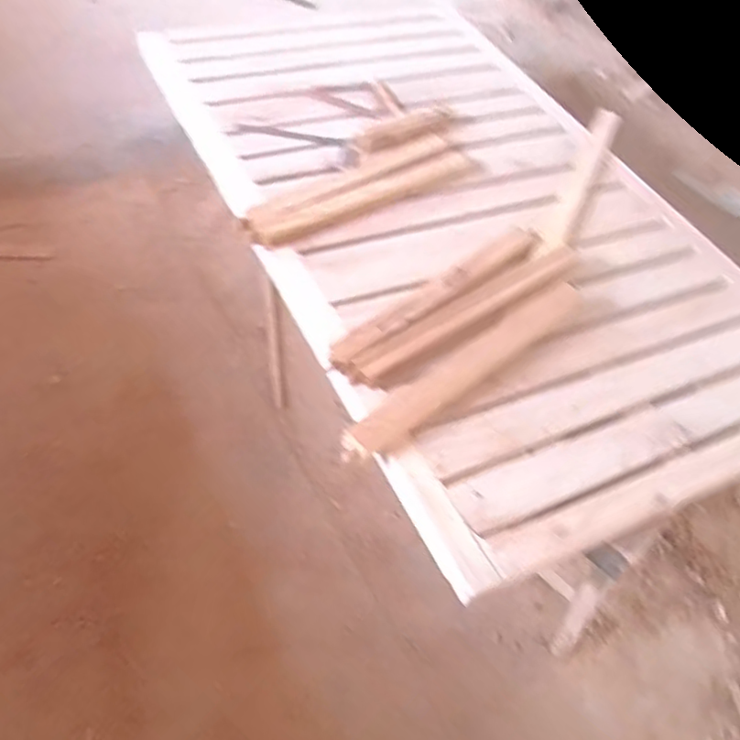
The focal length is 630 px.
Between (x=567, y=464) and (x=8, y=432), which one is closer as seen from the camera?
(x=567, y=464)

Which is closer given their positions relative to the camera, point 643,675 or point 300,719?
point 300,719

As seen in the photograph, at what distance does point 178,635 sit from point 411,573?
56.1 cm

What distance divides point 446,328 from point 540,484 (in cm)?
35.6

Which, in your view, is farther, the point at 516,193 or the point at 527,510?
the point at 516,193

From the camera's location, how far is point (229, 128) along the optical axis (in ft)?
5.544

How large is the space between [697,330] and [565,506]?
1.953 ft

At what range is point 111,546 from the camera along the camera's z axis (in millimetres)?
1458

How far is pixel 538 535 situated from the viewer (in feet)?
3.353

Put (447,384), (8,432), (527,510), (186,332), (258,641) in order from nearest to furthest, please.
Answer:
(527,510) → (447,384) → (258,641) → (8,432) → (186,332)

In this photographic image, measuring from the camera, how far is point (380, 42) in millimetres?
2106

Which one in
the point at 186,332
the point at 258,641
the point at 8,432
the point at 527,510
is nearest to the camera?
the point at 527,510

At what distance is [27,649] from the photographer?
1.295 meters

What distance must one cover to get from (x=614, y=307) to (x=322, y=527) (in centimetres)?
85.3

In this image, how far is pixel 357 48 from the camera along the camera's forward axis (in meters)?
2.055

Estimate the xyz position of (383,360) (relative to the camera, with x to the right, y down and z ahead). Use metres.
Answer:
(0.024, -0.014, 1.180)

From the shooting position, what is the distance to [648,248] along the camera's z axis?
1564 millimetres

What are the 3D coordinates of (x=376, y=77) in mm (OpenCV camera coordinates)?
(18, -848, 1951)

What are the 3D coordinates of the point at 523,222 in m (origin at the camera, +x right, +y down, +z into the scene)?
(0.358, -0.340, 1.533)

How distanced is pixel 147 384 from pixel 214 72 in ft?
2.981

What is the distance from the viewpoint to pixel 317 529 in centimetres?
155.3

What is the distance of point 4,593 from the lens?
4.497 ft

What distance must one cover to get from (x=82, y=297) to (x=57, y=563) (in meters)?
0.921
